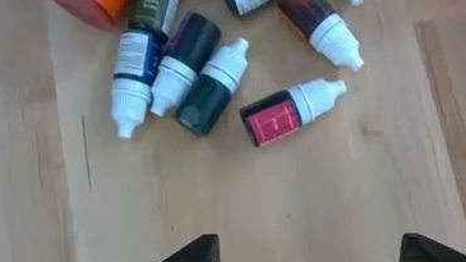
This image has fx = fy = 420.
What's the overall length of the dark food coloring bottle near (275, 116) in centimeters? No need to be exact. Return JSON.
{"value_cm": 5}
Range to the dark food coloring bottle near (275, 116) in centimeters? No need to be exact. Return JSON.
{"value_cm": 18}
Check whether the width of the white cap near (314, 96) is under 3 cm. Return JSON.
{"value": true}
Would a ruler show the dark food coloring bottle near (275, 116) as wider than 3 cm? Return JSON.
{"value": false}
